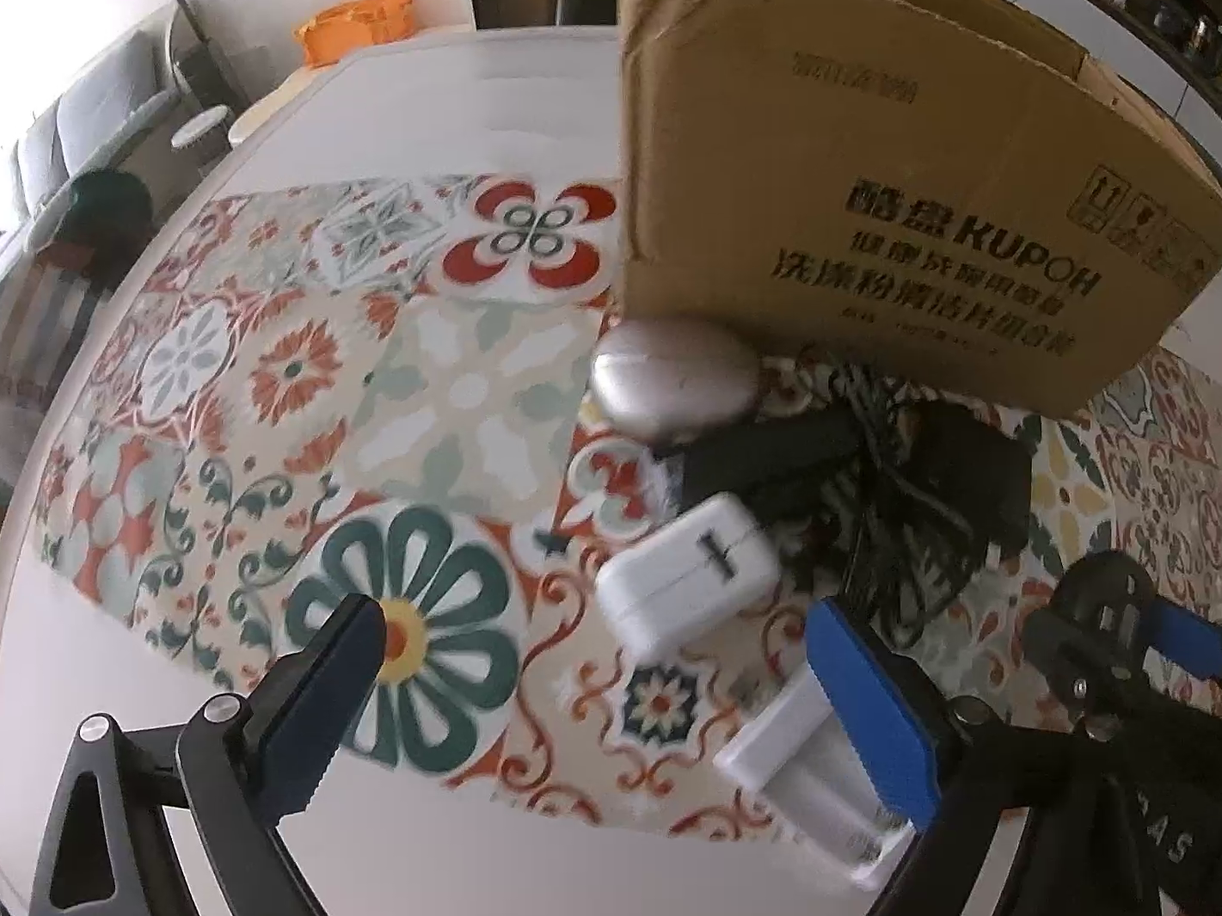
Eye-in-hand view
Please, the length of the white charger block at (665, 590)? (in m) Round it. 0.05 m
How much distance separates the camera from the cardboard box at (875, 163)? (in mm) 114 mm
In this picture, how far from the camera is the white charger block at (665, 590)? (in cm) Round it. 12 cm
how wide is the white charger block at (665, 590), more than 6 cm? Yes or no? no
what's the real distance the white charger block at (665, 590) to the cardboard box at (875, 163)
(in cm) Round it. 13 cm
